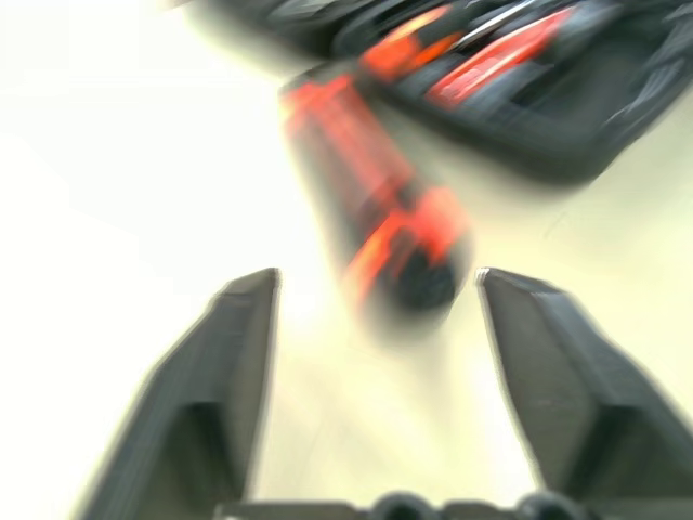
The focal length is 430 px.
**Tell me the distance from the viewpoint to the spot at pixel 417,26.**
7.6 inches.

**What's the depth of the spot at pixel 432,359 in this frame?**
4.6 inches.

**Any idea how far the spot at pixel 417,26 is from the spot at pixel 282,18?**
2.8 inches.

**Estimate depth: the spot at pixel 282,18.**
8.5 inches.

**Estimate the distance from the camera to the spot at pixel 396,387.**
4.5 inches.

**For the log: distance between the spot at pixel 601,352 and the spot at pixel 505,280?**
1.1 inches.

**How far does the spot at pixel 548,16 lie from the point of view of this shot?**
7.8 inches.

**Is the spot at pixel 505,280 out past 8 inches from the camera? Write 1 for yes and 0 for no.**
0

